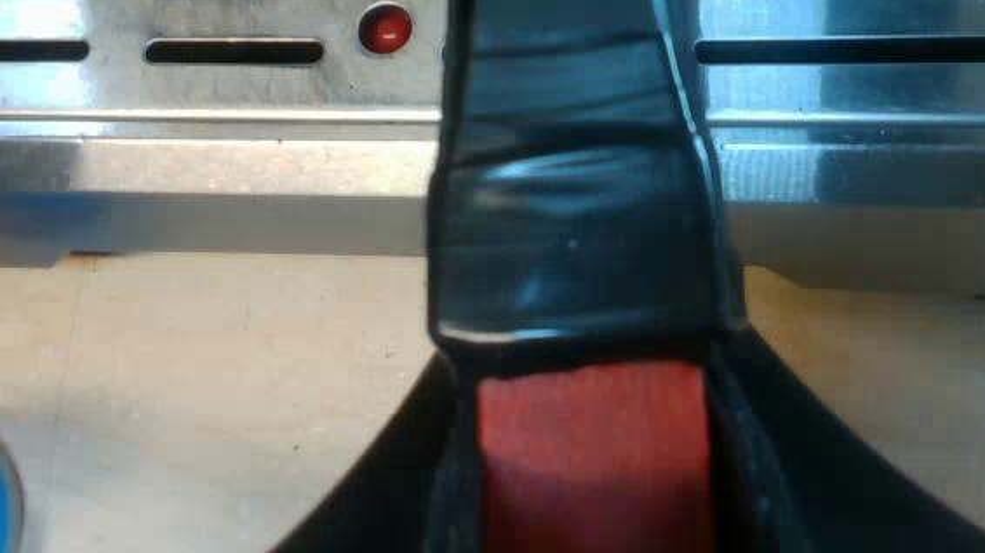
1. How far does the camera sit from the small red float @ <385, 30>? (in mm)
212 mm.
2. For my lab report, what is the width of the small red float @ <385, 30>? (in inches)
Somewhere near 0.4 in.
